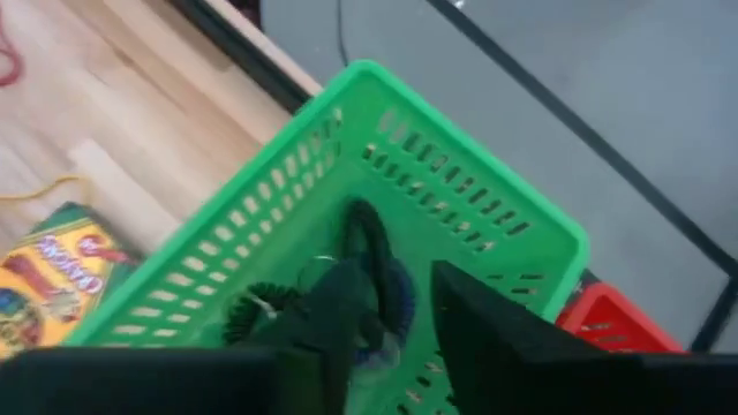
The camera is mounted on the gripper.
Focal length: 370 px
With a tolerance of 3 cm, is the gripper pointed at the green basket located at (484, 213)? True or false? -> false
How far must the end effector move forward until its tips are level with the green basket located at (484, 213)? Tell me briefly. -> Something like 5.2 cm.
